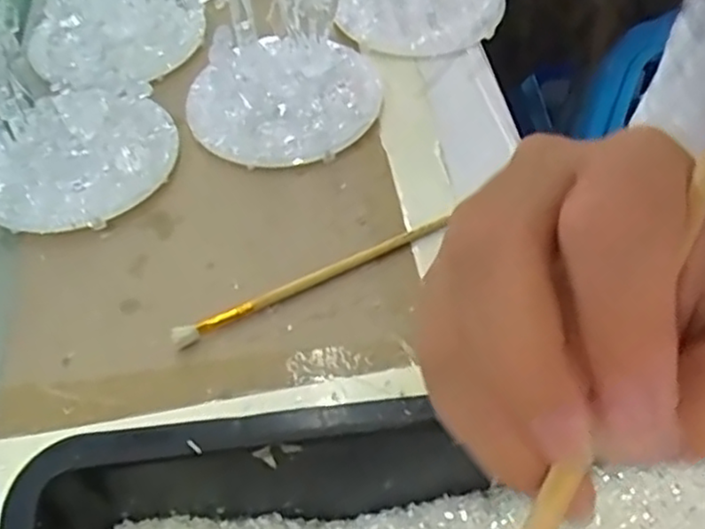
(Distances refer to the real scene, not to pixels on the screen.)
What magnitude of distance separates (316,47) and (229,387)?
0.245m

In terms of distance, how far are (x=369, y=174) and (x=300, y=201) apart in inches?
1.86

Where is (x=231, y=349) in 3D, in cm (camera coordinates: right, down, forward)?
(-6.3, 4.4, 36.9)

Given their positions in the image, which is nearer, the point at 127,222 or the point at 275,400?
the point at 275,400

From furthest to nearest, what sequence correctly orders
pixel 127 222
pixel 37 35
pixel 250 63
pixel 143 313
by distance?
pixel 37 35 → pixel 250 63 → pixel 127 222 → pixel 143 313

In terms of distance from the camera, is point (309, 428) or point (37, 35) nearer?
point (309, 428)

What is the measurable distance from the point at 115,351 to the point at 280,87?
7.76 inches

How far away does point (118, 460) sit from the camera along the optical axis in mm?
237

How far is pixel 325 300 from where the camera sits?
38.3 centimetres

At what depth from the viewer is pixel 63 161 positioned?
0.410 metres

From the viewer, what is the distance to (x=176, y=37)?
1.714ft

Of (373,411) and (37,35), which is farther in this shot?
(37,35)

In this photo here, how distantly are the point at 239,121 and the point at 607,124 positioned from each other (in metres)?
0.757

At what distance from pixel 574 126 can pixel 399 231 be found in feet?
2.477

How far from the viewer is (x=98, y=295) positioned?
39.3cm

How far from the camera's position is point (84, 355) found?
37.0 cm

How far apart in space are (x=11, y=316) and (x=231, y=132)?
0.170 metres

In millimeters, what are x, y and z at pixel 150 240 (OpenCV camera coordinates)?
(-119, -14, 416)

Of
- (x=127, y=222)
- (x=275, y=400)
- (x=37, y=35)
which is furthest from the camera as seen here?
(x=37, y=35)

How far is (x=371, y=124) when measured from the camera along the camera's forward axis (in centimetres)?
46.0

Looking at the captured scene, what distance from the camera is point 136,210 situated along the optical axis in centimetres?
42.7

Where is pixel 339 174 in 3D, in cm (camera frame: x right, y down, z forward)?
(-0.8, -5.7, 44.3)

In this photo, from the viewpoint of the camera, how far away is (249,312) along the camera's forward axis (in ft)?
1.235
